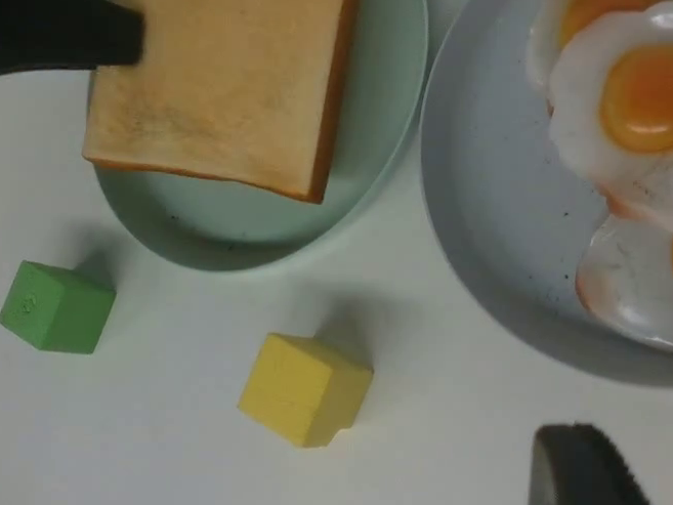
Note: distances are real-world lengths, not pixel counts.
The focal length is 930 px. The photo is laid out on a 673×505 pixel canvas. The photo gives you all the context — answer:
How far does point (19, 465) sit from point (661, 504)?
32.0 centimetres

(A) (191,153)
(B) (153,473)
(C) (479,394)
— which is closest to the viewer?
(C) (479,394)

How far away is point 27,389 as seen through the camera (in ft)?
1.600

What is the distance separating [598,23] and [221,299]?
8.00 inches

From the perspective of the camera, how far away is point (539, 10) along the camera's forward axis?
0.370 metres

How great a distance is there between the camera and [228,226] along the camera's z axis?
1.426 feet

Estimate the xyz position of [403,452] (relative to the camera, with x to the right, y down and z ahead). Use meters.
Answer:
(0.027, 0.081, 0.376)

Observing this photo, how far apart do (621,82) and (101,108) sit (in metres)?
0.225

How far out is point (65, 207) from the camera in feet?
1.623

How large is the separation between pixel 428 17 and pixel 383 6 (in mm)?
33

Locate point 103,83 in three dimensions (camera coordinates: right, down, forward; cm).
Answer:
(-10.7, -7.8, 42.4)

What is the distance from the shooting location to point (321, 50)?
378 mm

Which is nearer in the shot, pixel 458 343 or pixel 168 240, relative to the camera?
pixel 458 343

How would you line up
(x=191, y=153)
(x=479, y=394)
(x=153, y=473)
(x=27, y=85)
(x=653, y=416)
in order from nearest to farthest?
(x=653, y=416)
(x=479, y=394)
(x=191, y=153)
(x=153, y=473)
(x=27, y=85)

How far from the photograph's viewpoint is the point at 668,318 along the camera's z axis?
328mm

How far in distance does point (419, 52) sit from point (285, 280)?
11.5 cm

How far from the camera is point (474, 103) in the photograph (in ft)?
1.240

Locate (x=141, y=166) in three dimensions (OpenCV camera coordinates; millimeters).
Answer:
(-86, -38, 410)

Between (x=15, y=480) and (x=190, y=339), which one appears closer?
(x=190, y=339)

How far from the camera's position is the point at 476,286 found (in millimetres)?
353

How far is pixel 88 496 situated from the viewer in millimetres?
455

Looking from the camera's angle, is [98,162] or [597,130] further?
[98,162]

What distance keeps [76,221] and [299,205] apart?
0.466 ft
